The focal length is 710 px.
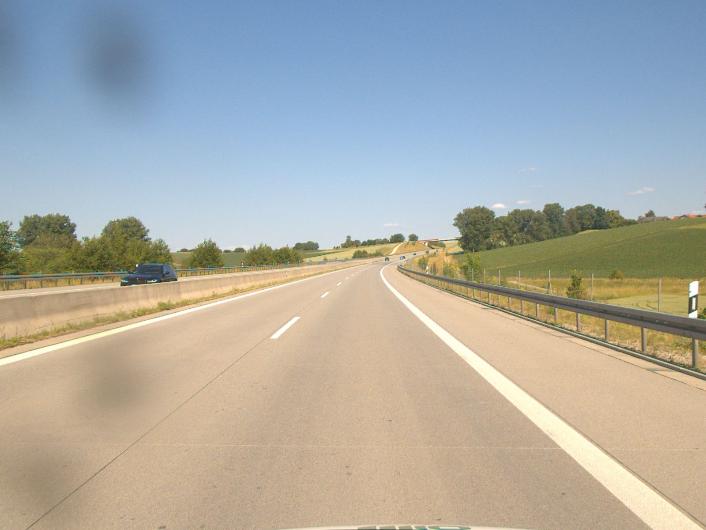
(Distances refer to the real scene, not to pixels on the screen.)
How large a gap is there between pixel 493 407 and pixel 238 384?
3.30 meters

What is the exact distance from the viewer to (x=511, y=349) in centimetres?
1301

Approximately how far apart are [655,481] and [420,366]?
587cm

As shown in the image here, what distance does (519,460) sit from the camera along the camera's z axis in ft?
18.6

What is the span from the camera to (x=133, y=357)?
11.5 meters

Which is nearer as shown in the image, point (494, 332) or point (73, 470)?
point (73, 470)

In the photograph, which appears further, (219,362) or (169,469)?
(219,362)

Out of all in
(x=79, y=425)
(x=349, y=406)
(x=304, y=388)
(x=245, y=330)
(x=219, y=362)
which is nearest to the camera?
(x=79, y=425)

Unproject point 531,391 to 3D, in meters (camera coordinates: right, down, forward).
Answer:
(2.20, 1.49, 8.74)

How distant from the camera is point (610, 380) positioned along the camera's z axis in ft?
31.4

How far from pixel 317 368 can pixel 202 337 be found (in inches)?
194

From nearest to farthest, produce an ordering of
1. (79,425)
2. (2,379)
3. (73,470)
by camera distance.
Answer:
1. (73,470)
2. (79,425)
3. (2,379)

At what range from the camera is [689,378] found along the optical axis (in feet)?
32.5

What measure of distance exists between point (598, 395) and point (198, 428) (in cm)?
472

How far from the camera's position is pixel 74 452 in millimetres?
5763

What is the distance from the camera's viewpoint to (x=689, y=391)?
877 cm

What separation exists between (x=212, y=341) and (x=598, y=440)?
9.07 m

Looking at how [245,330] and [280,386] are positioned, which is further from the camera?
[245,330]

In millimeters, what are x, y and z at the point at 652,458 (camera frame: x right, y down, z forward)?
(2448, 1506, 5750)

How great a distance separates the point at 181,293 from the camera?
26.3 m

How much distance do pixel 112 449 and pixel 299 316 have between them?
1457cm

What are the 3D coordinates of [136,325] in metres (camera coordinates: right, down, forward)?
(-5.23, 1.39, 17.40)

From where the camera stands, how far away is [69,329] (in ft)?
51.0
